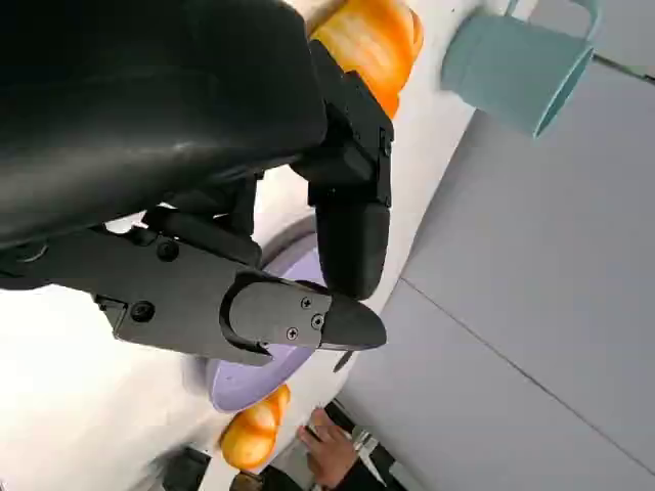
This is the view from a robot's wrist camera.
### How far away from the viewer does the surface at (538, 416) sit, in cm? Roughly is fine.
Roughly 55 centimeters from the viewpoint.

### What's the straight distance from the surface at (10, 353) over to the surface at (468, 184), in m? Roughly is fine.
~0.49 meters

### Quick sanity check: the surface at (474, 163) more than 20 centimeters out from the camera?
Yes.

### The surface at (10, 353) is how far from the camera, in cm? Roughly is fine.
It's 18 centimeters away.

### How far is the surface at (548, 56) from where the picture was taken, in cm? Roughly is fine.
Around 29 centimeters.

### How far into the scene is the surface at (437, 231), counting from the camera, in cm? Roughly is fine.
58 centimeters, roughly.

